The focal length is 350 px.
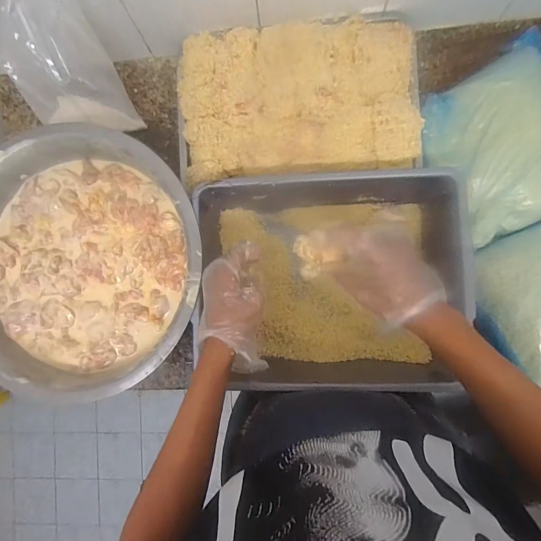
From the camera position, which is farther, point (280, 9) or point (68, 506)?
point (68, 506)

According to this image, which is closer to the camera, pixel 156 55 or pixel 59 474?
pixel 156 55

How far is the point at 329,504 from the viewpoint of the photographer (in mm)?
252

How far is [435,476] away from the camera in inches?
12.45

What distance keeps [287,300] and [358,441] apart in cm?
29.8

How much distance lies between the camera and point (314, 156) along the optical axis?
0.564 m

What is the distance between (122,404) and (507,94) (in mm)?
1586

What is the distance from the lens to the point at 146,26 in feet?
2.015

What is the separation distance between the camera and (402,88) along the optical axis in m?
0.575

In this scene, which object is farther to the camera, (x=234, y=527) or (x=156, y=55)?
(x=156, y=55)

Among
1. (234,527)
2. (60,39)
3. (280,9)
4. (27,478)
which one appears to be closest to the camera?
(234,527)

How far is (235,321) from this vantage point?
1.359 feet

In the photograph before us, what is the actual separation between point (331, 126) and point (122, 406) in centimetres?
141.3

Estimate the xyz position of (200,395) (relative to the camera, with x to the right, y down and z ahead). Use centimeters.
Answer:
(-8.1, 14.4, 39.5)

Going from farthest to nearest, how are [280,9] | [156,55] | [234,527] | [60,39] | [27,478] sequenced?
[27,478]
[156,55]
[280,9]
[60,39]
[234,527]

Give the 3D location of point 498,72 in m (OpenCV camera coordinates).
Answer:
(0.334, -0.290, 0.544)

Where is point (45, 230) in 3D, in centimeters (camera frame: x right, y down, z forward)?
(-38.1, -6.7, 58.0)

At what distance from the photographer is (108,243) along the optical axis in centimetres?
57.0

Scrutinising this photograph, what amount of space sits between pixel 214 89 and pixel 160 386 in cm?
51.5

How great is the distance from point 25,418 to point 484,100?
1894mm

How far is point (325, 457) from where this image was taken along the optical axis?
1.028ft

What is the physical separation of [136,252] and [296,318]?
287 millimetres

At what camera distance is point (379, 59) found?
573mm
